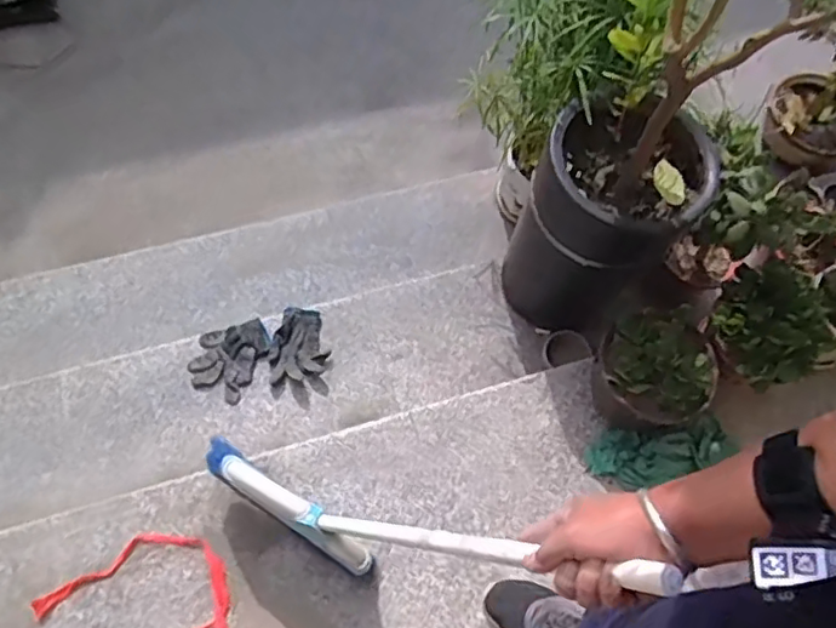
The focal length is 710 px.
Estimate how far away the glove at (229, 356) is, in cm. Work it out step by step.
Edges: (261, 320), (225, 400)
Actual size ≈ 18.1 cm
Size in the image = √((261 − 225)² + (400 − 320)²) = 88 px
Distance = focal length × actual size ÷ size in the image = 710 × 18.1 ÷ 88 = 146.0 cm
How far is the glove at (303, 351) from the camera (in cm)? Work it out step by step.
Edges: (314, 310), (301, 407)
Actual size ≈ 20.3 cm
Size in the image = √((314 − 301)² + (407 − 310)²) = 98 px
Distance = focal length × actual size ÷ size in the image = 710 × 20.3 ÷ 98 = 147.1 cm
